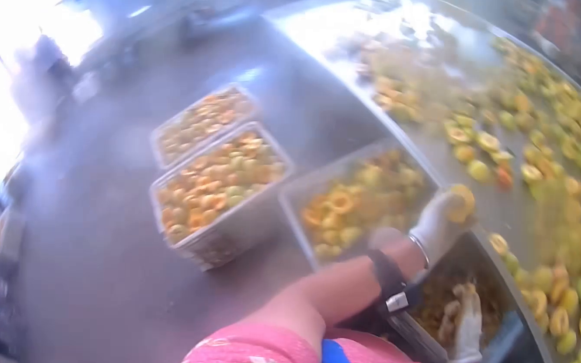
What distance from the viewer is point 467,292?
37.7cm

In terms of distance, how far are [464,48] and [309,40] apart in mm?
732

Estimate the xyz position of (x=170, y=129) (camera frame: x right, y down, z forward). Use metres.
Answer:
(-0.566, -0.246, 1.156)

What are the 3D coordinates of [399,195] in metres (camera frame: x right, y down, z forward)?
(0.322, 0.041, 0.743)

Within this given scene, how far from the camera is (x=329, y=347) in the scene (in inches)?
10.70

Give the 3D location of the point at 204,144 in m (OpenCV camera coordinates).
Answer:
(-0.359, -0.156, 1.070)

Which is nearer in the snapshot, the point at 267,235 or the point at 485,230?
the point at 485,230

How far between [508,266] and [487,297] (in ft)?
1.16

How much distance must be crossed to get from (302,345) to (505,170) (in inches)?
25.54

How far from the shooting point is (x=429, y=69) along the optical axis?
791mm

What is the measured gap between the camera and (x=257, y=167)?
941 mm

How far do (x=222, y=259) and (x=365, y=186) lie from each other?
2.009ft

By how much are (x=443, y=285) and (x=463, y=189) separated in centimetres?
43.0

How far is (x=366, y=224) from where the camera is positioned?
2.305 feet

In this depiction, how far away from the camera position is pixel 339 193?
30.64 inches

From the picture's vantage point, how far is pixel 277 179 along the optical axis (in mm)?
905

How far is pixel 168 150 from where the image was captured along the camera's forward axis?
3.536 feet

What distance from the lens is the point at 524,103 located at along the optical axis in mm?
621

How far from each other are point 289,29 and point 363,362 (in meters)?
1.55
